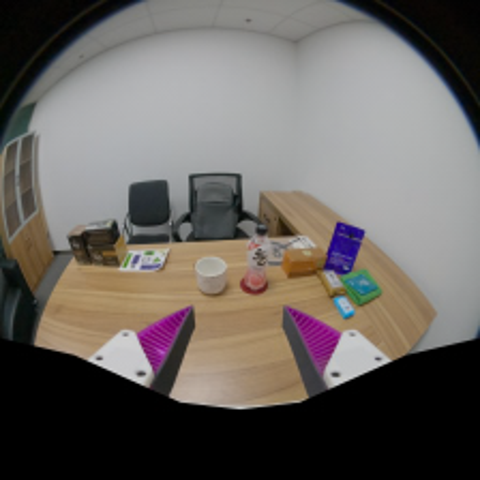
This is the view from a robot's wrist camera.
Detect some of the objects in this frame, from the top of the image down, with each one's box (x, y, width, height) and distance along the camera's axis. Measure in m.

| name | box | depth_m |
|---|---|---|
| black office chair | [174, 174, 87, 68] | 1.330 |
| black office chair | [124, 180, 50, 64] | 1.441 |
| dark brown box | [84, 219, 36, 27] | 0.531 |
| purple pouch | [324, 223, 40, 51] | 0.614 |
| clear plastic bottle | [242, 225, 28, 69] | 0.492 |
| brown cardboard box | [88, 236, 38, 30] | 0.566 |
| brown cardboard box | [283, 249, 43, 27] | 0.600 |
| white cup | [195, 257, 32, 37] | 0.593 |
| green packet | [341, 270, 40, 34] | 0.586 |
| small blue packet | [345, 274, 32, 22] | 0.557 |
| small blue packet | [334, 296, 22, 23] | 0.484 |

